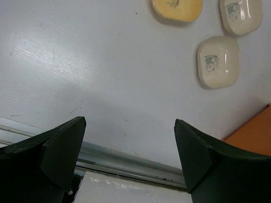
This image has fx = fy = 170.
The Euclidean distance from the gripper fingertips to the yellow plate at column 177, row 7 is 41 cm.
